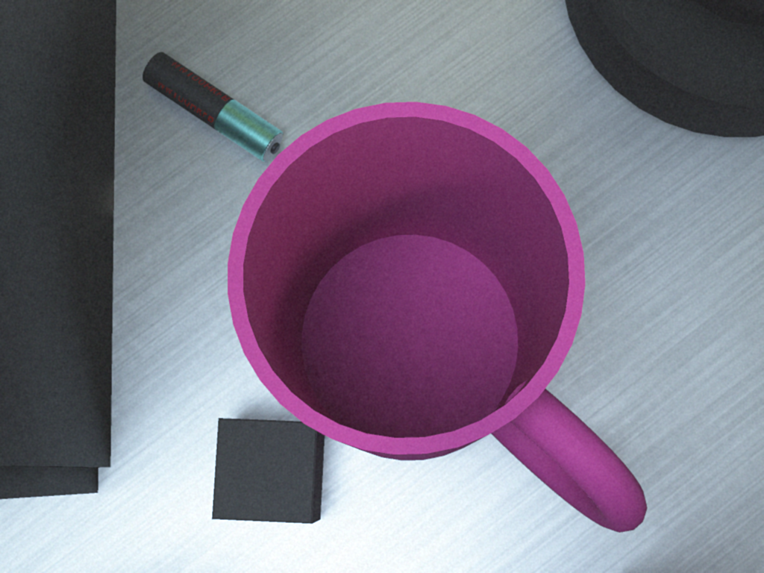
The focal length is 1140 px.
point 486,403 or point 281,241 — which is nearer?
point 281,241

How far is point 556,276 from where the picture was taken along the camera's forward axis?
230mm

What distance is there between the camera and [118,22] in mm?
344

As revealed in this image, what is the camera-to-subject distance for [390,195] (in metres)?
0.279

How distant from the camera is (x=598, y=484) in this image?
224mm

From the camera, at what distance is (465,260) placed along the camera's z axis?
0.325 metres

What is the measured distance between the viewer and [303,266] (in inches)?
11.38

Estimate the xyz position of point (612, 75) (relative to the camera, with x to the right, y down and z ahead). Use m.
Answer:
(0.066, -0.060, 0.325)

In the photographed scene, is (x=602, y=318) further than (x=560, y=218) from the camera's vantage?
Yes

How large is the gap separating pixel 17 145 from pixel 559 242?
12.3cm

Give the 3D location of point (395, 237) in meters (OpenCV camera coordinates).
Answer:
(0.004, -0.014, 0.326)

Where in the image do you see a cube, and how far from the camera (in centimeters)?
(268, 471), 29.5 centimeters

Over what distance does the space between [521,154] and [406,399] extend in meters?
0.119

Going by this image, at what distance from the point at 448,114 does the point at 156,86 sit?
0.463ft

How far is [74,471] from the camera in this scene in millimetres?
299

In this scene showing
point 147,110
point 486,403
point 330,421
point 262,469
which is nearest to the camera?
point 330,421

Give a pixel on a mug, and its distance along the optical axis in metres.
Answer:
(422, 297), 0.323 metres

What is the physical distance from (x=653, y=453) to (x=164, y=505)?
138mm

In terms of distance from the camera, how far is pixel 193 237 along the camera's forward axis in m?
0.332
